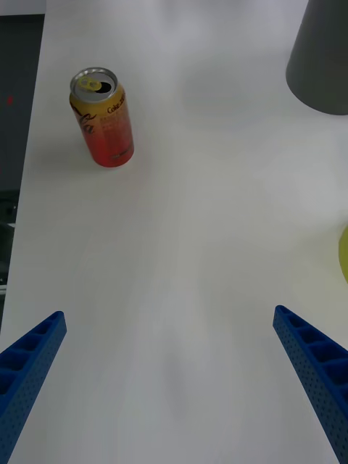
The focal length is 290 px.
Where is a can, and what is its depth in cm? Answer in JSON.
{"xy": [104, 119], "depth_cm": 33.0}
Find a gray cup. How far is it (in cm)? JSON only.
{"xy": [322, 59], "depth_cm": 40.8}
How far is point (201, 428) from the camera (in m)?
0.306
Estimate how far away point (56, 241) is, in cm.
37.5
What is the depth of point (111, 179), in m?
0.413
